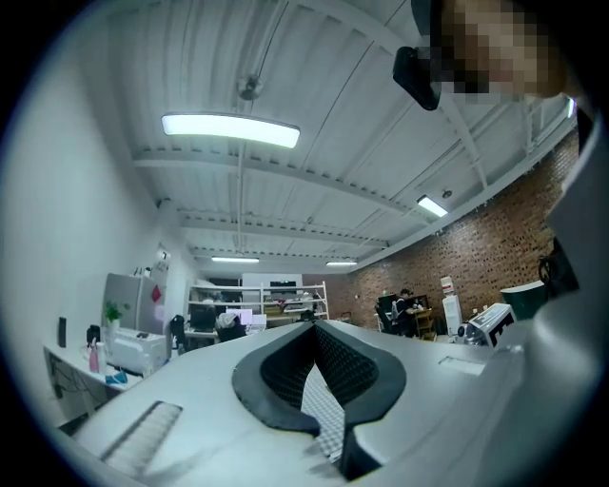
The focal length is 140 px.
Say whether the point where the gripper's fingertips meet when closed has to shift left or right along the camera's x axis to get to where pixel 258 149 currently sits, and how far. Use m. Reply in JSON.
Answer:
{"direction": "left", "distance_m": 0.573}

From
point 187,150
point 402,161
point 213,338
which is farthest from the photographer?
point 213,338

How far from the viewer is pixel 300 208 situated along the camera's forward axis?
247.8 centimetres

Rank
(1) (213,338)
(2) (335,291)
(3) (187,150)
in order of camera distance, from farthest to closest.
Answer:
(2) (335,291)
(1) (213,338)
(3) (187,150)

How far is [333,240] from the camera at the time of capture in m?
3.439

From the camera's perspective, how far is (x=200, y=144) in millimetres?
1175

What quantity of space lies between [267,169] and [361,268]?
15.498ft

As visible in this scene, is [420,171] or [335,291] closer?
[420,171]

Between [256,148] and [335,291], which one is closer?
[256,148]

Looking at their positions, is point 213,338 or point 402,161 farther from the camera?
point 213,338

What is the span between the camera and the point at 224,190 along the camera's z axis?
6.162ft

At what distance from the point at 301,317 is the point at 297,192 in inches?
96.13

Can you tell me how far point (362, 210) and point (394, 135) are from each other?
1.494 metres

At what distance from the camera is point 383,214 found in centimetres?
281.4

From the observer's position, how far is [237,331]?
188.9 cm

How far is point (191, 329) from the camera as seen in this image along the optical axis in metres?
2.353

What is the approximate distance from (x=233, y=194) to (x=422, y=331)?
14.660 feet

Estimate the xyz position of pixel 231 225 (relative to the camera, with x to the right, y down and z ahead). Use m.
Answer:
(-1.482, -0.405, 2.589)

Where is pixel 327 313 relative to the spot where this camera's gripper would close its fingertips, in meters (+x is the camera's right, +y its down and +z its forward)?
(0.597, 1.973, 3.979)

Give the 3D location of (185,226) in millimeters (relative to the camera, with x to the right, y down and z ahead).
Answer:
(-2307, -373, 2204)

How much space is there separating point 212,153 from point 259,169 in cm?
60.7

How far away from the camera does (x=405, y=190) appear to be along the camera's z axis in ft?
7.044

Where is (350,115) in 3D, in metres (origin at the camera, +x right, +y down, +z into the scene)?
(0.435, -1.335, 1.123)

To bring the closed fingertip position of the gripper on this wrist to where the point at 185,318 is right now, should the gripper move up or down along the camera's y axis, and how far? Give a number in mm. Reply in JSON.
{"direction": "down", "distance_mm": 1628}

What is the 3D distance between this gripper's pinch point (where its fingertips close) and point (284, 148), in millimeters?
1800

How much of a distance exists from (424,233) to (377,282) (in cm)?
212.8

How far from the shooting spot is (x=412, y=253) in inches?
134.84
